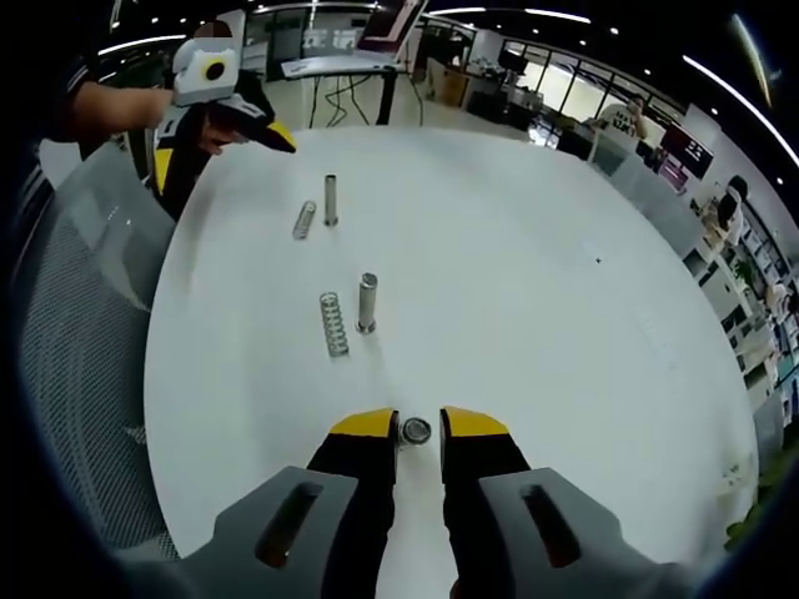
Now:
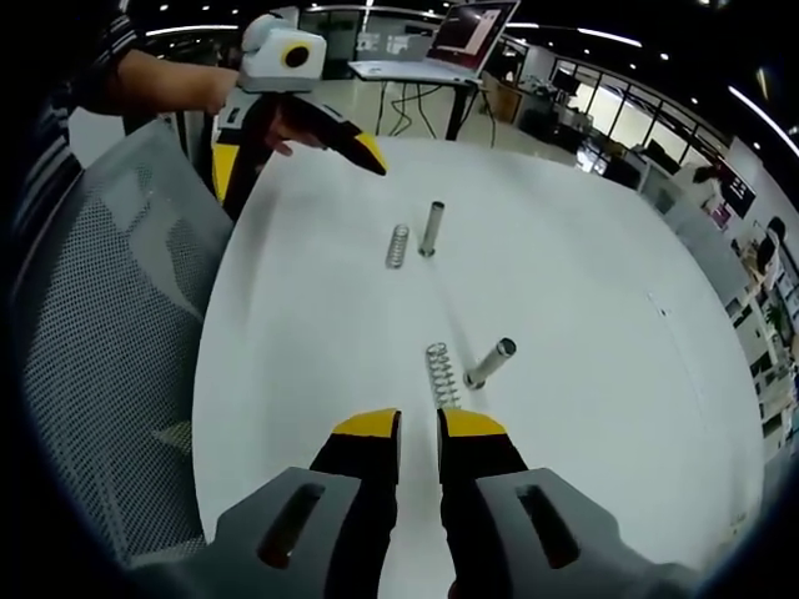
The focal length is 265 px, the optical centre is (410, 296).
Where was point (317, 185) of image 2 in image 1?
[246, 181]
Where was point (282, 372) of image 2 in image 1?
[209, 335]
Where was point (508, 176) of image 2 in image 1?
[430, 150]
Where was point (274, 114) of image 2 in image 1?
[203, 121]
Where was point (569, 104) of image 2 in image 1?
[518, 83]
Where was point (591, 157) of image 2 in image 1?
[543, 134]
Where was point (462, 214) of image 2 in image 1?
[373, 187]
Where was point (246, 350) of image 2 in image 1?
[183, 322]
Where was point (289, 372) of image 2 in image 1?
[213, 334]
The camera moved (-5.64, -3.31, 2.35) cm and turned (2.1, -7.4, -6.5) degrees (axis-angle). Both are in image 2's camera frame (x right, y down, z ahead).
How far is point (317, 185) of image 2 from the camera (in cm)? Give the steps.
In image 1: (246, 181)
Lens distortion: too large to triangulate
Depth ≈ 32.7 cm
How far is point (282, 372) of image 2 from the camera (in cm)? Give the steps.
In image 1: (209, 335)
Lens distortion: too large to triangulate
Depth ≈ 17.0 cm
